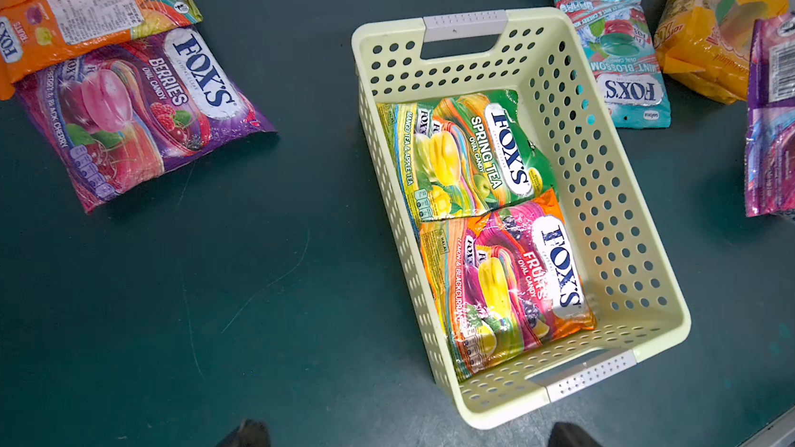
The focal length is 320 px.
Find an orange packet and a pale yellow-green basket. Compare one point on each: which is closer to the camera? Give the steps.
Orange packet: pixel (36, 25), depth ≈ 25.2 cm
Pale yellow-green basket: pixel (536, 62), depth ≈ 33.4 cm
Depths: 25.2 < 33.4
Closer to the camera: orange packet
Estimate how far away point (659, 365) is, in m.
0.336
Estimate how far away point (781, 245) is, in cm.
40.3
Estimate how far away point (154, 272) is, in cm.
26.1
